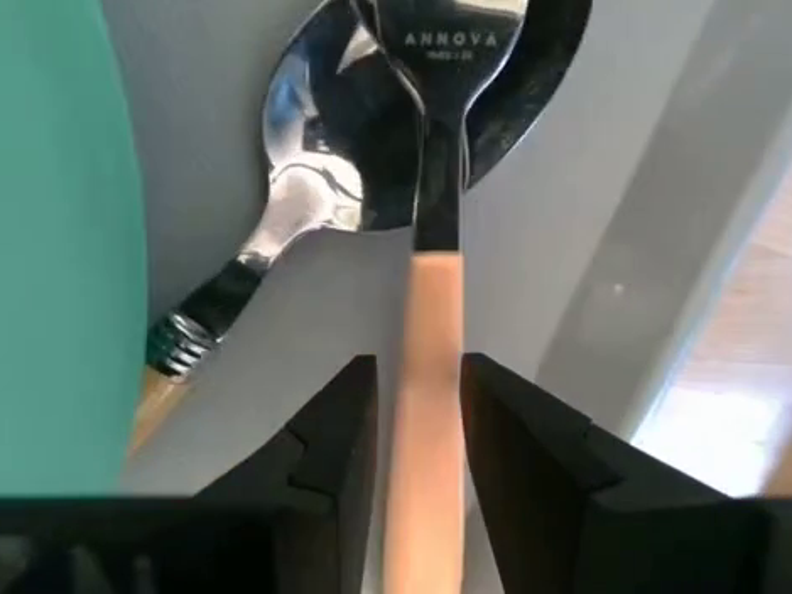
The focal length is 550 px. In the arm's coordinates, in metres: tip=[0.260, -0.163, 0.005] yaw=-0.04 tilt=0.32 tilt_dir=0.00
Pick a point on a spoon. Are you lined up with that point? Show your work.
Spoon: pixel (450, 27)
Where the gripper would land: (426, 382)
Offset right in the image ≈ 0.001 m
Offset up in the image ≈ 0.065 m
Image right, in the arm's axes = (cos(yaw), sin(yaw)) = (cos(-0.04), sin(-0.04)) = (0.999, -0.040)
Image up, in the arm's axes = (-sin(yaw), cos(yaw)) = (0.040, 0.999)
Move = offset right · image right + offset up · image up = 0.001 · (0.999, -0.040) + 0.065 · (0.040, 0.999) = (0.004, 0.065) m
Goal = tip + move = (0.260, -0.163) + (0.004, 0.065) = (0.264, -0.098) m
Length of the move = √(0.004² + 0.065²) = 0.065 m
Lined up (within 0.02 m)? 0.065 ≥ 0.02, so no
